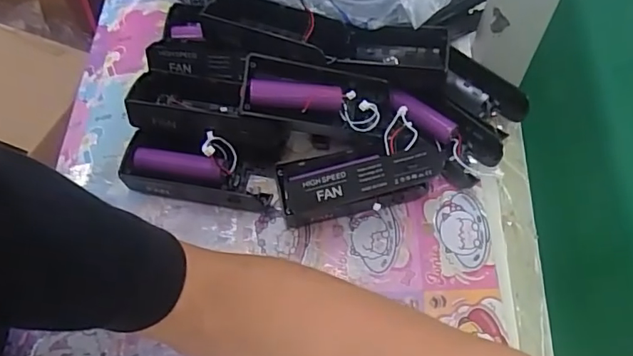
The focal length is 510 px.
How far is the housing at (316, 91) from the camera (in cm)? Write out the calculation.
Endpoints: (243, 87), (391, 113)
Physical span ≈ 10.7 cm
Span in the image = √((391 − 243)² + (113 − 87)²) = 150 px
Distance from the camera = focal length × physical span / span in the image = 510 × 10.7 / 150 = 36.4 cm
